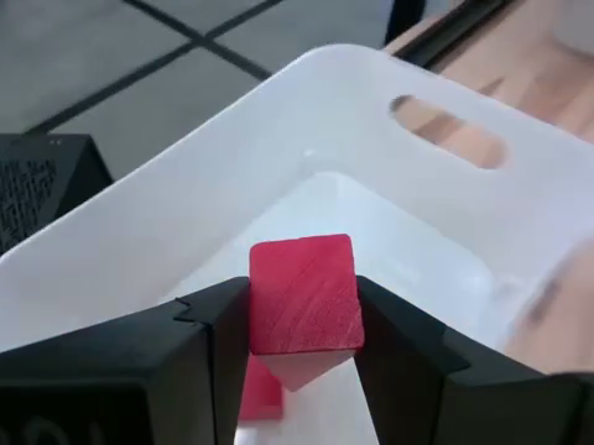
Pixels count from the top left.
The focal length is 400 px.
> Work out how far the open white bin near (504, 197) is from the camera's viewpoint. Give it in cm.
18.9 centimeters
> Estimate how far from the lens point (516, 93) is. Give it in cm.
31.0 centimeters
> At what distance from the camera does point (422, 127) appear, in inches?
11.2 inches
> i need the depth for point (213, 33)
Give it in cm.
202.7 centimeters
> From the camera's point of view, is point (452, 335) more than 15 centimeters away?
no
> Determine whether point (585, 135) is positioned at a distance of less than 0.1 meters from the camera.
no
